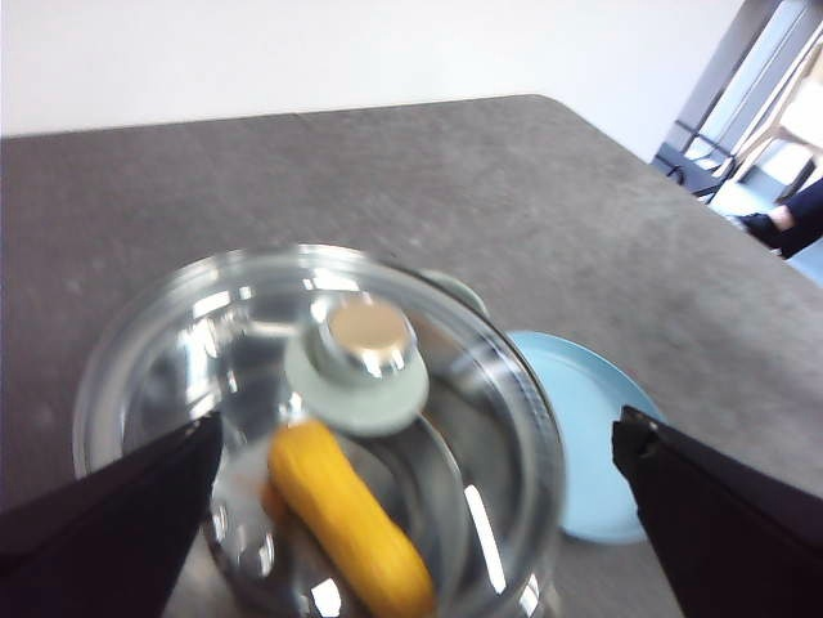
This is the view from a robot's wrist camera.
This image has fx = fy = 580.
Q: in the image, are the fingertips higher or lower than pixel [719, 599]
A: higher
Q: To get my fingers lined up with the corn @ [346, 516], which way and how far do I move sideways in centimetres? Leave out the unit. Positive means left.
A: 4.0
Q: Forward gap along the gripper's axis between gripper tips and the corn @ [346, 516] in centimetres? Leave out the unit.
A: 14.3
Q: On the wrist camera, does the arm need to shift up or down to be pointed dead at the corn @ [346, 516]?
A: down
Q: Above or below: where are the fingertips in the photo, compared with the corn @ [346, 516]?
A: above
